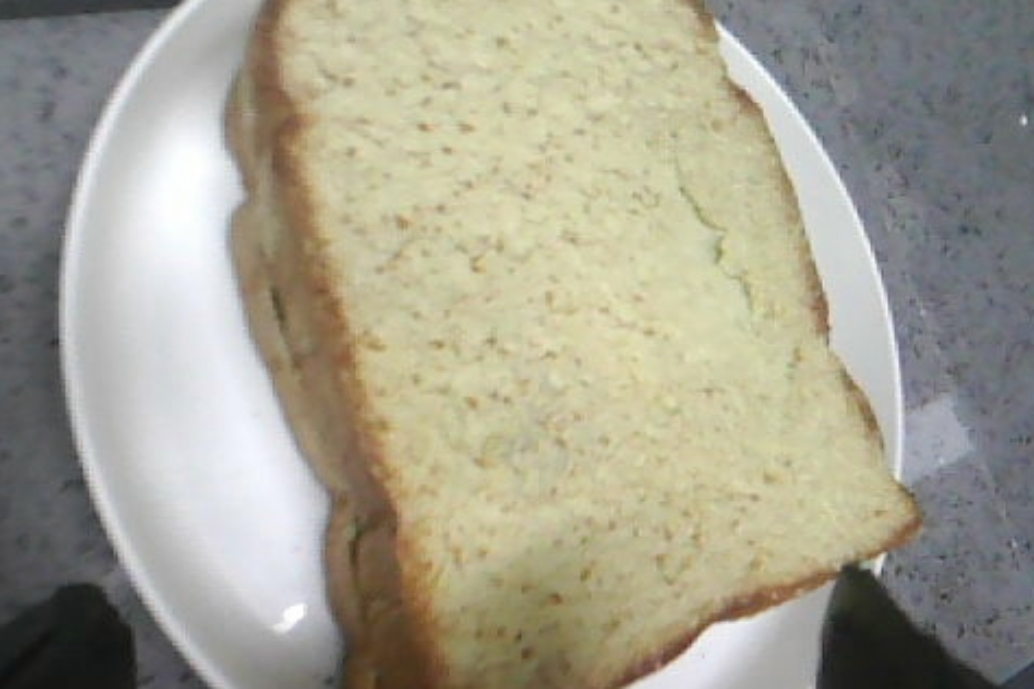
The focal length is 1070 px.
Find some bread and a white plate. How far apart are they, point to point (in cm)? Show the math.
Bread: pixel (531, 282), depth ~ 18.2 cm
White plate: pixel (210, 504), depth ~ 18.3 cm
Offset across the image ~ 6.7 cm
Depth offset = 18.3 - 18.2 = 0.1 cm
Straight-line distance = sqrt(offset across the image**2 + depth offset**2) = sqrt(6.7**2 + 0.1**2) = 6.7 cm
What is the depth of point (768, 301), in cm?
20.7
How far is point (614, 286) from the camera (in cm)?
18.9
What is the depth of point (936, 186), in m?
0.302
